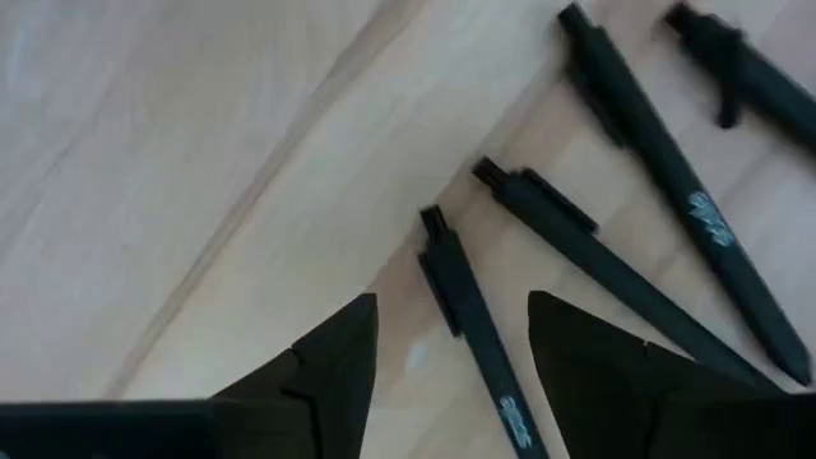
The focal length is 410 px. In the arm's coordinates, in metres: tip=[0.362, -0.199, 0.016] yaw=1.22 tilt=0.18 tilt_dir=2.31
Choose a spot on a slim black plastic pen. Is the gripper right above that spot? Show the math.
Slim black plastic pen: pixel (474, 319)
Going straight down, the gripper lands at: (441, 288)
Offset right in the image ~ 0.010 m
Offset up in the image ~ -0.010 m
Image right, in the arm's axes = (cos(yaw), sin(yaw)) = (cos(1.22), sin(1.22)) = (0.344, 0.939)
Image up, in the arm's axes = (-sin(yaw), cos(yaw)) = (-0.939, 0.344)
Move = offset right * image right + offset up * image up = 0.010 * (0.344, 0.939) + (-0.010) * (-0.939, 0.344) = (0.013, 0.006) m
Goal = tip + move = (0.362, -0.199) + (0.013, 0.006) = (0.375, -0.193) m
Distance to move = sqrt(0.013**2 + 0.006**2) = 0.014 m
Lined up (within 0.02 m)? 0.014 < 0.02, so yes
